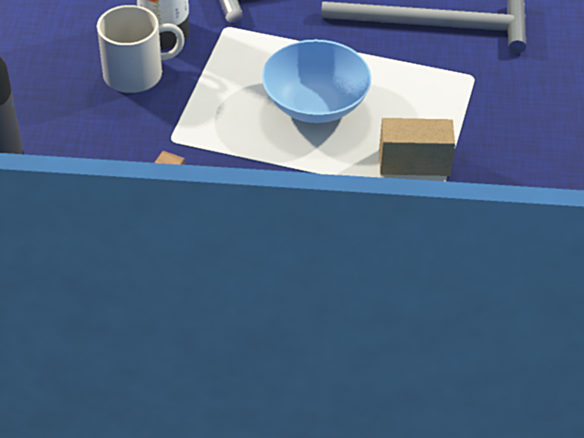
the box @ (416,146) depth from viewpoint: 6 feet
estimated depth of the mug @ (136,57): 6 feet
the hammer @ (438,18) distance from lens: 7 feet
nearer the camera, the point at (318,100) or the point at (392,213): the point at (392,213)
